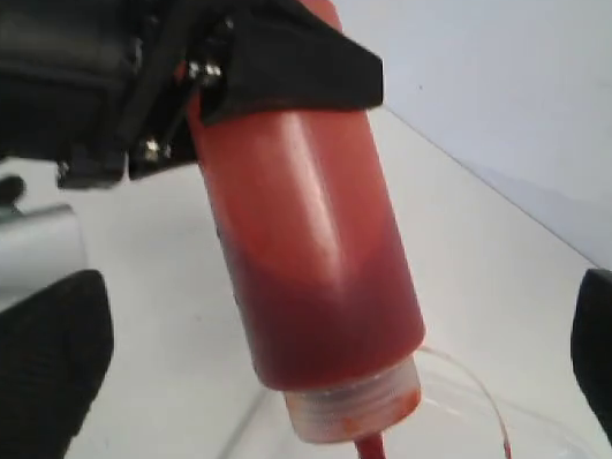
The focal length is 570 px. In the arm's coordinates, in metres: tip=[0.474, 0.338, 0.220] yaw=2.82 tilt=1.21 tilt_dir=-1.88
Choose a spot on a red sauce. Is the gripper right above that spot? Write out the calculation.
Red sauce: at (327, 332)
Spot straight below the gripper: (339, 445)
Offset right in the picture ~ -0.003 m
Offset up in the picture ~ 0.021 m
Picture right, in the arm's axes = (cos(yaw), sin(yaw)) = (cos(2.82), sin(2.82)) = (-0.949, 0.316)
Picture up, in the arm's axes = (-sin(yaw), cos(yaw)) = (-0.316, -0.949)
Move = offset right * picture right + offset up * picture up = -0.003 * (-0.949, 0.316) + 0.021 * (-0.316, -0.949) = (-0.004, -0.021) m
New position = tip + move = (0.474, 0.338) + (-0.004, -0.021) = (0.470, 0.317) m
Length of the move = sqrt((-0.004)**2 + (-0.021)**2) = 0.021 m
Lined up (within 0.02 m)? 0.021 >= 0.02, so no
